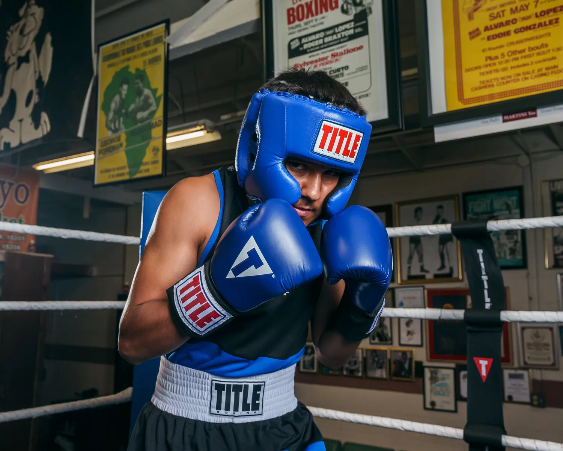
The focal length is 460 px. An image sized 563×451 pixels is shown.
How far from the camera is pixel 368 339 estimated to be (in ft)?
16.6

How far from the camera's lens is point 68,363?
755 cm

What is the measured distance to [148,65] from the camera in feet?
8.64

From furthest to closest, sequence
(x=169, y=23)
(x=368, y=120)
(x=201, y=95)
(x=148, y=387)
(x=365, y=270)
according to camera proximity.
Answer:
(x=201, y=95) > (x=169, y=23) > (x=368, y=120) > (x=148, y=387) > (x=365, y=270)

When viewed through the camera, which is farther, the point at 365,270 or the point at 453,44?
the point at 453,44

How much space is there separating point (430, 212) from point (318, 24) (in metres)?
3.09

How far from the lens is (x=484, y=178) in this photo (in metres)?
4.51

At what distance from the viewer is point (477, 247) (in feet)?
3.94

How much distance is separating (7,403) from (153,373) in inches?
117

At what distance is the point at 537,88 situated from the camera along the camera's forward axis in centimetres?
152

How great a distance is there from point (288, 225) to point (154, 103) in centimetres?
204

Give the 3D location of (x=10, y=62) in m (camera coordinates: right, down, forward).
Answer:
(-1.81, -1.09, 3.07)

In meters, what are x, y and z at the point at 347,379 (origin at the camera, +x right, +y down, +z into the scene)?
(0.74, 1.71, 5.14)

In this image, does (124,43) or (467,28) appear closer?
(467,28)

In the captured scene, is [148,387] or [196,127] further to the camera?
[196,127]

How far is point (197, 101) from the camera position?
467cm

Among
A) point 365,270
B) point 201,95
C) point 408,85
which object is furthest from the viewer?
point 201,95

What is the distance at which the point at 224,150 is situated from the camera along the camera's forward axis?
5500 millimetres

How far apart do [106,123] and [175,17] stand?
3.07 feet

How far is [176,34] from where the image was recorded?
2463 mm

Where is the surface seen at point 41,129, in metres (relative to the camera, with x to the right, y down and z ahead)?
(-1.47, -0.59, 2.81)

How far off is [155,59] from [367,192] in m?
3.20

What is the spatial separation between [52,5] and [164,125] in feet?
4.04
